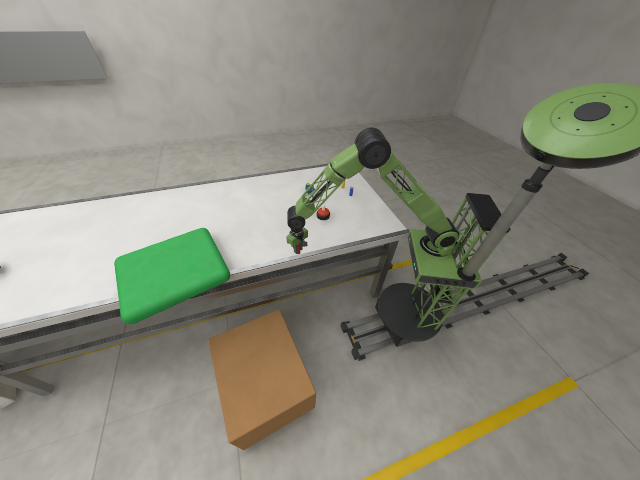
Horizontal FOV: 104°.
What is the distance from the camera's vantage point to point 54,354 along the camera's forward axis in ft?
4.867

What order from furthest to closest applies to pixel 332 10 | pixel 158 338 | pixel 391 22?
pixel 391 22
pixel 332 10
pixel 158 338

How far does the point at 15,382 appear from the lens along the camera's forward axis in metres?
1.503

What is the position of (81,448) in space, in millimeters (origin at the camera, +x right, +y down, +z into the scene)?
(-1454, 1271, 1514)

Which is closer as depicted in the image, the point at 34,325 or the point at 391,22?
the point at 34,325

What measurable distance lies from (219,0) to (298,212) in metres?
4.071

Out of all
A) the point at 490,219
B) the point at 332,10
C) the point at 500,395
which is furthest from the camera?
the point at 332,10

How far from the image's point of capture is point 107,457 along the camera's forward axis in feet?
4.884

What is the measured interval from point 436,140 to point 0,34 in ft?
20.707

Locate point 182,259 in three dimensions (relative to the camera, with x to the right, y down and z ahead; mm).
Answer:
(-765, 108, 1381)

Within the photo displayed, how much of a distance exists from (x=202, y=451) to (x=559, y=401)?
2.435m

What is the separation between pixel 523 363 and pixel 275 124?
16.005 ft

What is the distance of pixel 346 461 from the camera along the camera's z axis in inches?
59.30

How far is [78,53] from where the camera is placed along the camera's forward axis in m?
3.203

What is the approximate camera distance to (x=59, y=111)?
362.6 centimetres

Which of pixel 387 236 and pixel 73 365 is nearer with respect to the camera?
pixel 387 236

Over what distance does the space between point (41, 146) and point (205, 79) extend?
272.0 centimetres

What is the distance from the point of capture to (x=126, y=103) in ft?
12.500

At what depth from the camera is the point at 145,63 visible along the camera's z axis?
11.724 ft

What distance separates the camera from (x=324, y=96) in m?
4.677

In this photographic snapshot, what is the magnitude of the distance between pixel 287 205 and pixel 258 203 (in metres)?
0.224

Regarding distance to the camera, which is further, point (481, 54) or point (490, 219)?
point (481, 54)

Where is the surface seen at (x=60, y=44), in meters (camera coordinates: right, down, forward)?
(-3.243, -2.443, 3.103)
